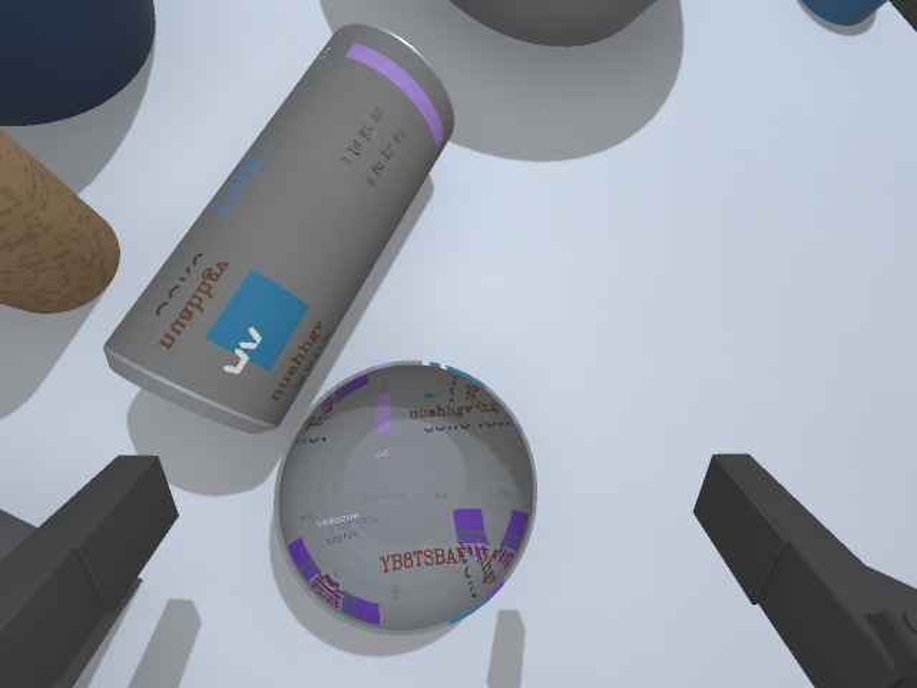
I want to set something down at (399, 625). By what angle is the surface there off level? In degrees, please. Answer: 82
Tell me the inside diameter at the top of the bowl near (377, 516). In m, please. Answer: 0.081
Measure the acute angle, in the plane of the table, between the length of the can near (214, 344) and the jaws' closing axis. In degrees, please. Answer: 64
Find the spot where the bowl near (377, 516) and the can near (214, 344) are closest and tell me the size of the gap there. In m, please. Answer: 0.005
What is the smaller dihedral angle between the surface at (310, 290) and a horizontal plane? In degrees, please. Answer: 43
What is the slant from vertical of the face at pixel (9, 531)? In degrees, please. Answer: 0
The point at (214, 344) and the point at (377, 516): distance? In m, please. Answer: 0.085
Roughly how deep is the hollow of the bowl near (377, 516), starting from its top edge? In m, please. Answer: 0.027
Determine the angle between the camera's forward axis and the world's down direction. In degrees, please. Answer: 15
